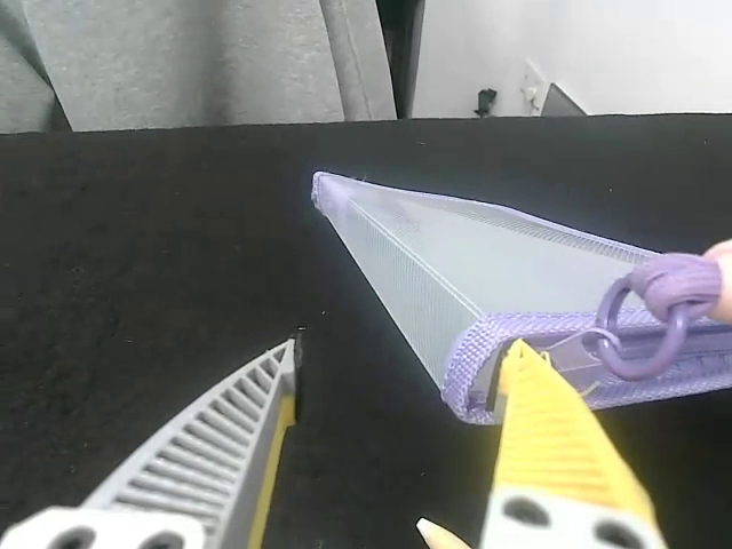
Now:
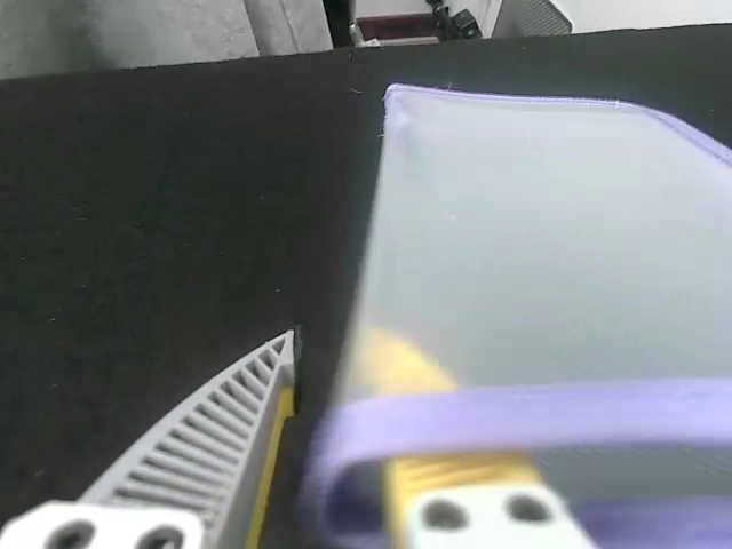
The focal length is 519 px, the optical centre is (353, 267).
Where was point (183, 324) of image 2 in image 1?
[313, 262]
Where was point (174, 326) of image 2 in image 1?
[308, 262]
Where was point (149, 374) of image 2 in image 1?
[294, 284]
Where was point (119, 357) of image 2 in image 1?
[276, 275]
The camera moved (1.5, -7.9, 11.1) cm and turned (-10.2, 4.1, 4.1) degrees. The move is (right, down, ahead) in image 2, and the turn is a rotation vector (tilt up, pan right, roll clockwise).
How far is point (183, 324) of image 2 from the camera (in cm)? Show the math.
In image 1: (313, 262)
Lens distortion: small
With the camera's turn undone = (313, 262) rotated by (10.2, -4.1, -4.1) degrees = (271, 172)
Parallax in y = 172 − 324 = -152 px
Pixels from centre = 172 − 267 = -95 px
Depth = (focal length × move down − pixels from centre × move ahead) / parallax = (519 × (-7.9) − (-95) × 11.1) / (-152) = (-4100.1 − (-1054.5)) / (-152) = -3045.6 / (-152) = 20.0 cm
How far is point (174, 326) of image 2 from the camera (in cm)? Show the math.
In image 1: (308, 262)
Lens distortion: small
With the camera's turn undone = (308, 262) rotated by (10.2, -4.1, -4.1) degrees = (265, 173)
Parallax in y = 173 − 326 = -153 px
Pixels from centre = 173 − 267 = -94 px
Depth = (focal length × move down − pixels from centre × move ahead) / parallax = (519 × (-7.9) − (-94) × 11.1) / (-153) = (-4100.1 − (-1043.4)) / (-153) = -3056.7 / (-153) = 20.0 cm
